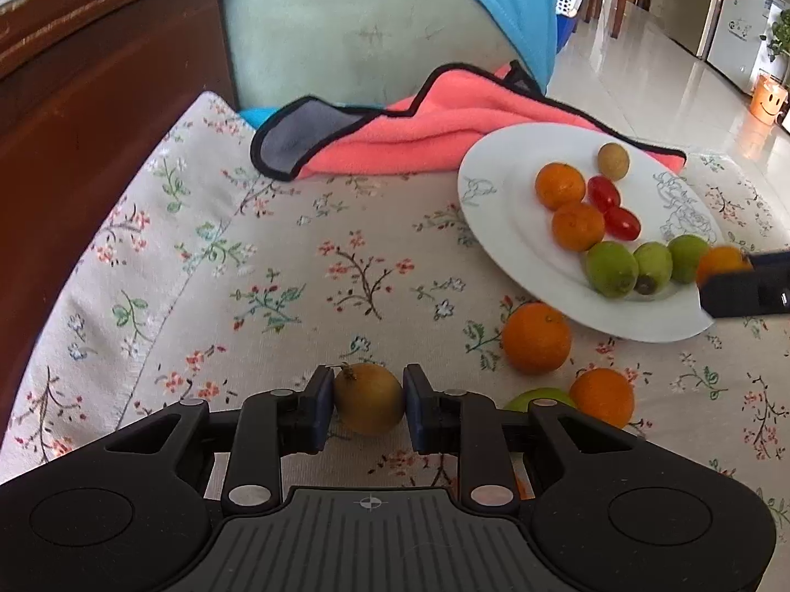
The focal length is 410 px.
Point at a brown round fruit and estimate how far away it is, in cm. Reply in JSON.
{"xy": [369, 404], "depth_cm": 13.3}
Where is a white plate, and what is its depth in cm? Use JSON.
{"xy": [508, 219], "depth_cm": 23.7}
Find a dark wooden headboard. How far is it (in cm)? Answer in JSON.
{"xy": [52, 101], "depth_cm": 15.2}
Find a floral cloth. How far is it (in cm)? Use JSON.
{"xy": [221, 281], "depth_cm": 22.3}
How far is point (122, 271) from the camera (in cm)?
19.6
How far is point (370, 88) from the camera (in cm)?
37.3
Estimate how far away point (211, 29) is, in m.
0.300
